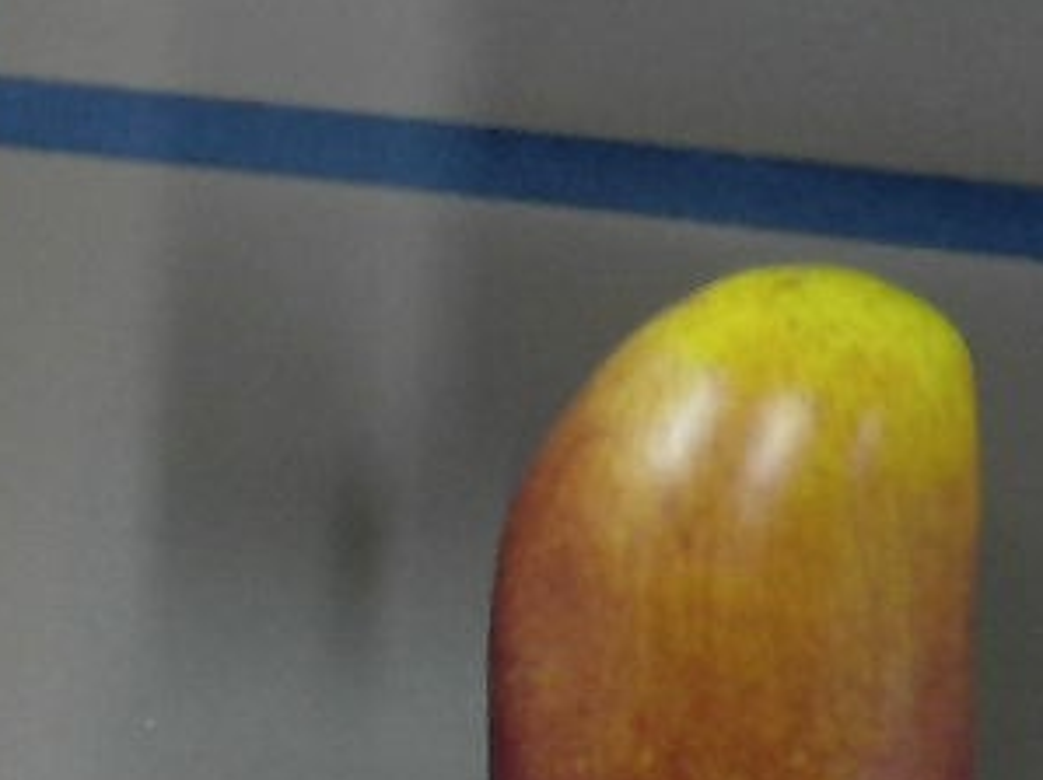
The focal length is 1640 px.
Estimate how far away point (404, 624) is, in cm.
23.2
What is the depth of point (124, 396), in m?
0.226
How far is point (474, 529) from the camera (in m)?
0.229
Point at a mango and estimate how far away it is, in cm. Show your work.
Location: (740, 753)
Edges: (492, 737), (971, 749)
Apparent size = sqrt((971 - 492)^2 + (749 - 737)^2) = 479 px
Real size: about 5.5 cm
Depth = focal length * real size / apparent size = 1640 * 5.5 / 479 = 18.8 cm
